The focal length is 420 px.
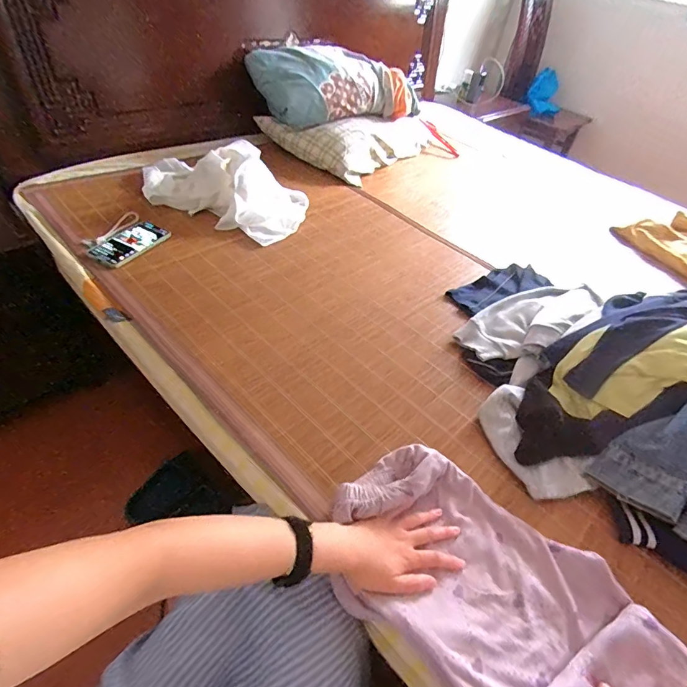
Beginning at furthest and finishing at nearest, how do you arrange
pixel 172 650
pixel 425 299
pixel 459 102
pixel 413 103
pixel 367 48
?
1. pixel 459 102
2. pixel 367 48
3. pixel 413 103
4. pixel 425 299
5. pixel 172 650

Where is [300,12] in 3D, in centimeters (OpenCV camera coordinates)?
(-13.8, -107.2, 137.5)

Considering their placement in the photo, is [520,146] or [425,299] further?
[520,146]

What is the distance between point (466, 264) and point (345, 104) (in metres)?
0.634

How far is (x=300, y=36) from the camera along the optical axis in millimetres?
1402

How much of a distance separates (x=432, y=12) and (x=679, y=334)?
5.314ft

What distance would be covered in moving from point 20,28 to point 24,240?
391mm

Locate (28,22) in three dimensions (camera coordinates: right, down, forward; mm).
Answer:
(-584, -596, 788)

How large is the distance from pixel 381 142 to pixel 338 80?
21.3 cm

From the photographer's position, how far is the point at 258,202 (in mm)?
1000

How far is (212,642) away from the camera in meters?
0.477

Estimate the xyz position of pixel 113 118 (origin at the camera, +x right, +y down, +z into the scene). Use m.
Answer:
(-0.601, -0.588, 1.112)

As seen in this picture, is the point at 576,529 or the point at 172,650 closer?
the point at 172,650

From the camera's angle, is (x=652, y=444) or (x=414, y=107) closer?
(x=652, y=444)

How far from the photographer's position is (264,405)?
2.166 ft

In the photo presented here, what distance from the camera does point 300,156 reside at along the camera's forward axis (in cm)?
126.4

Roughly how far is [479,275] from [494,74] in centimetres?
164.9

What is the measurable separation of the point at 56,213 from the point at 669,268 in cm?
152.7

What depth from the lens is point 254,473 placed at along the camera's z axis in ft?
1.934

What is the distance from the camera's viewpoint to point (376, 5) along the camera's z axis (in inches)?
60.08

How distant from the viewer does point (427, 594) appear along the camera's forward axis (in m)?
0.493

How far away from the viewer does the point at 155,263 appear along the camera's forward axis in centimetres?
85.9

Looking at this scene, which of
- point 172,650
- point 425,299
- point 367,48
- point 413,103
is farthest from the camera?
point 367,48
